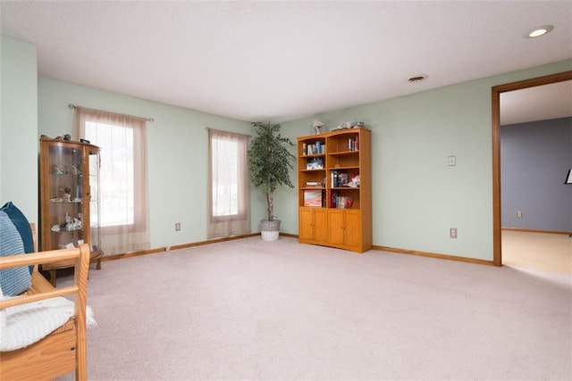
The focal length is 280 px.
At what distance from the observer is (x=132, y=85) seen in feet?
12.1

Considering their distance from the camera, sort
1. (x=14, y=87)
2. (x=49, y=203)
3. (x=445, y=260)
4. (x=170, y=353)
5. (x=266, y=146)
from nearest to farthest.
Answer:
(x=170, y=353)
(x=14, y=87)
(x=49, y=203)
(x=445, y=260)
(x=266, y=146)

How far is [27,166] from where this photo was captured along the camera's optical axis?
8.60ft

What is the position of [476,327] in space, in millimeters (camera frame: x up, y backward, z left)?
(-962, -1964, -1334)

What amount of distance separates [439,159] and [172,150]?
13.4 ft

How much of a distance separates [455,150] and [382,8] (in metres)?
2.45

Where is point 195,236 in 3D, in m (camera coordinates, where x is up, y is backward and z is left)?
(-0.80, -4.90, 1.58)

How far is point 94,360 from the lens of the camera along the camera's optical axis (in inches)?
63.8

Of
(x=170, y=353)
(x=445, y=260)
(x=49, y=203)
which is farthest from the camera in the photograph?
(x=445, y=260)

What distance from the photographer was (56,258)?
3.41ft

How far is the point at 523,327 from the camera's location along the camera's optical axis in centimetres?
196

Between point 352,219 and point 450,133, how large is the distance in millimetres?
1813

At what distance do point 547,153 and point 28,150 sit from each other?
339 inches

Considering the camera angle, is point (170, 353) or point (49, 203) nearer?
point (170, 353)

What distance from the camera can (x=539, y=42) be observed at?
2688 millimetres

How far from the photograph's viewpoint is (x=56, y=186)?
10.3 ft

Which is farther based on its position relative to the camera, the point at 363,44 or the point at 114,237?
the point at 114,237

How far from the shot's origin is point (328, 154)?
15.7ft

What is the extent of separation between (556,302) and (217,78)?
408cm

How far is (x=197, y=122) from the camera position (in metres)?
4.95

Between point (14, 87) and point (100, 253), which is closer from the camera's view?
point (14, 87)

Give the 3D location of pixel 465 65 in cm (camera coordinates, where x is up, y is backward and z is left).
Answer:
(142, -319, -203)

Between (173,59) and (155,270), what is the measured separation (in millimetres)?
2440
